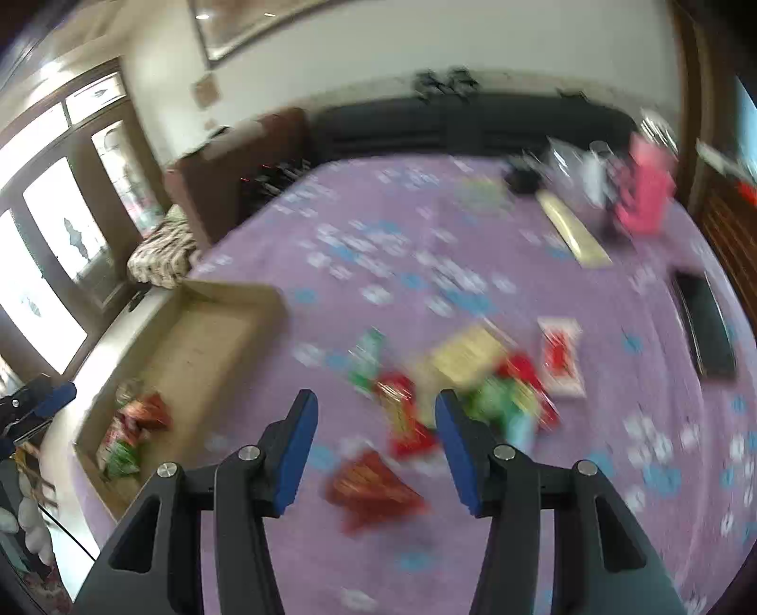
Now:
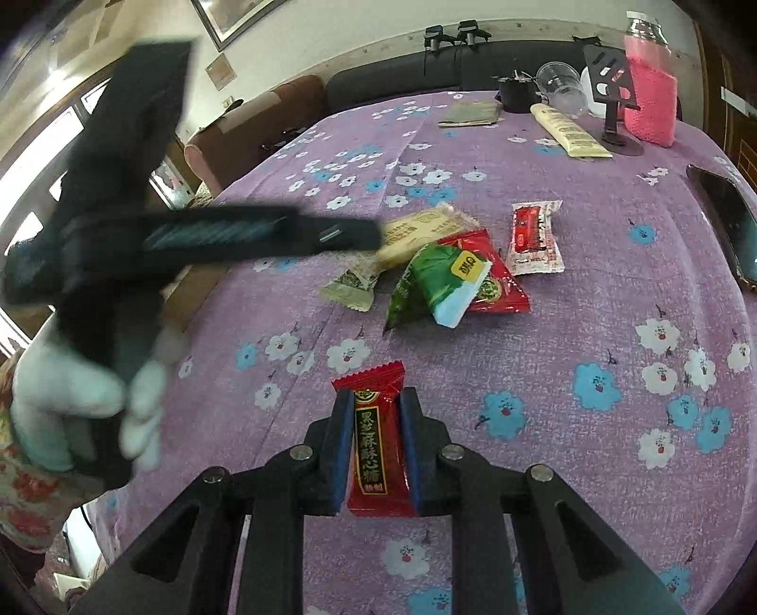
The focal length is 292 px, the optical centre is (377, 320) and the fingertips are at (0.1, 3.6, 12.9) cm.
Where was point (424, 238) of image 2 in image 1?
[484, 365]
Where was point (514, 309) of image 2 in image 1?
[552, 424]
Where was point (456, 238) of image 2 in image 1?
[507, 365]
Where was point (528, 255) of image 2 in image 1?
[558, 376]
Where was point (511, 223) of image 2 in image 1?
[541, 343]
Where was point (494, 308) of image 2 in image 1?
[540, 426]
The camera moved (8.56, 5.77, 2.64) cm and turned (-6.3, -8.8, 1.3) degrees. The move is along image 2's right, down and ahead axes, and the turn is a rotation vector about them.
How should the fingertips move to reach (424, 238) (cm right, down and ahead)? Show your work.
Same point in image 1: (484, 365)
Lens distortion: small
Without the rotation = (484, 365) rotated by (6.3, 8.8, -1.3) degrees = (538, 331)
Disparity in x = 538 - 424 = 114 px
Pixels from centre = 538 - 377 = 161 px
Depth = (focal length * move right - pixels from centre * move ahead) / disparity = (292 * 8.56 - 161 * 2.64) / 114 = (2499.52 - 425.04) / 114 = 2074.48 / 114 = 18.2 cm
Right of the camera ≈ 3.0 cm
Down from the camera ≈ -5.3 cm
Offset = (right, down, depth) - fingertips = (3.0, -5.3, 18.2) - (0.1, 3.6, 12.9) = (2.9, -8.9, 5.3) cm
Between the fingers? no
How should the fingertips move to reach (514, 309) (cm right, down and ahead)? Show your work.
Same point in image 1: (552, 424)
Lens distortion: too large to triangulate
Estimated depth ≈ 13.2 cm
Right of the camera ≈ 6.7 cm
Down from the camera ≈ -0.6 cm
Offset = (right, down, depth) - fingertips = (6.7, -0.6, 13.2) - (0.1, 3.6, 12.9) = (6.6, -4.2, 0.3) cm
Between the fingers? no
